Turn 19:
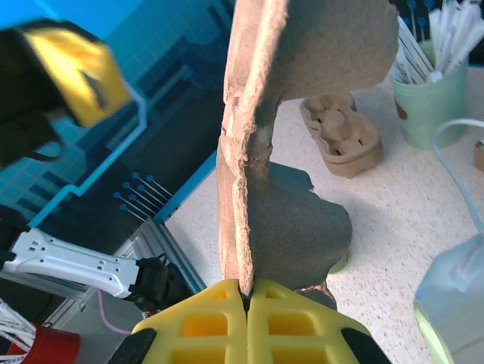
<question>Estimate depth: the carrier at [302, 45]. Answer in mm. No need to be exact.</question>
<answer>In this image, the depth of the carrier at [302, 45] is roughly 80 mm.</answer>
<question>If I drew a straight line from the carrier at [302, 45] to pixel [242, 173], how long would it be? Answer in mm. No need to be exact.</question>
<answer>Measured point to point, the carrier at [302, 45] and pixel [242, 173] are 39 mm apart.</answer>
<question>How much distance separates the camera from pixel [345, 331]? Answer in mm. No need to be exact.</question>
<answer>From where the picture was taken, pixel [345, 331] is about 61 mm away.</answer>
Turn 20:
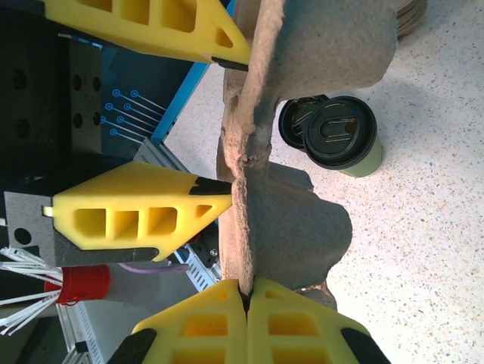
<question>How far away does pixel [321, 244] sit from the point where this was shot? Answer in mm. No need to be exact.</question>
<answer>In camera coordinates, pixel [321, 244] has a depth of 111 mm.</answer>
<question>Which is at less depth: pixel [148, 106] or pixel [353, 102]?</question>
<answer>Of pixel [148, 106] and pixel [353, 102], the camera is closer to pixel [353, 102].</answer>
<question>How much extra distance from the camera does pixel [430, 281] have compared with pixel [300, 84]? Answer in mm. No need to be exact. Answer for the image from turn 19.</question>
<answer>From the camera, pixel [430, 281] is more distant than pixel [300, 84] by 123 mm.</answer>
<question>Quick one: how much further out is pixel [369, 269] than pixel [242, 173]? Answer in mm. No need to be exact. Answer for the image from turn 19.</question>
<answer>The depth gap between pixel [242, 173] and the farther pixel [369, 269] is 400 mm.</answer>
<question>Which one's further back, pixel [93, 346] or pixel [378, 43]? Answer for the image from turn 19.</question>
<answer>Seen from the camera, of pixel [93, 346] and pixel [378, 43] the further one is pixel [93, 346].</answer>
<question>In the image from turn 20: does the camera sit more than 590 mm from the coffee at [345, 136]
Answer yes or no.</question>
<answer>No.</answer>
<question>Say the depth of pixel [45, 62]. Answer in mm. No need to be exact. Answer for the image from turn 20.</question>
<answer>Seen from the camera, pixel [45, 62] lies at a depth of 107 mm.</answer>
